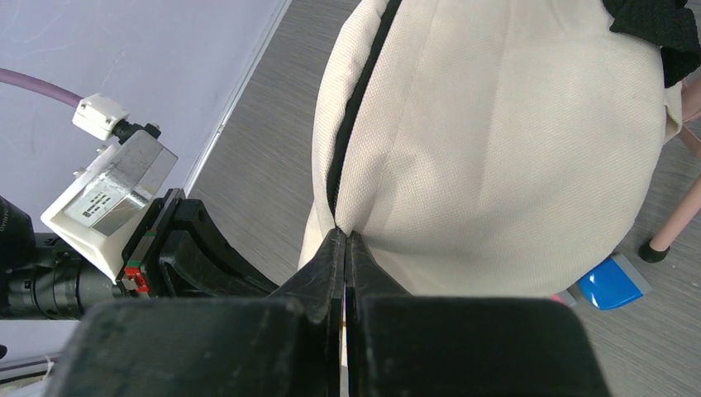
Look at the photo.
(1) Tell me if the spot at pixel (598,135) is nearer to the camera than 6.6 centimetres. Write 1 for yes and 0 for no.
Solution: 0
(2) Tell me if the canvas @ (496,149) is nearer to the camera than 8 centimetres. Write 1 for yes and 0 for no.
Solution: 0
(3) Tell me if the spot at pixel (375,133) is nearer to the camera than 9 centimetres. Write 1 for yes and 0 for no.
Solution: 0
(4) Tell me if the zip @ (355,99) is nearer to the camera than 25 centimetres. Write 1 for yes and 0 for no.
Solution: 1
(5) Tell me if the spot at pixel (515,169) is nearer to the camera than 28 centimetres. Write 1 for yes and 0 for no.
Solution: 1
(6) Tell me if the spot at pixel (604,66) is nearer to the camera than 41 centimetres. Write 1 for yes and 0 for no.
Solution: 1
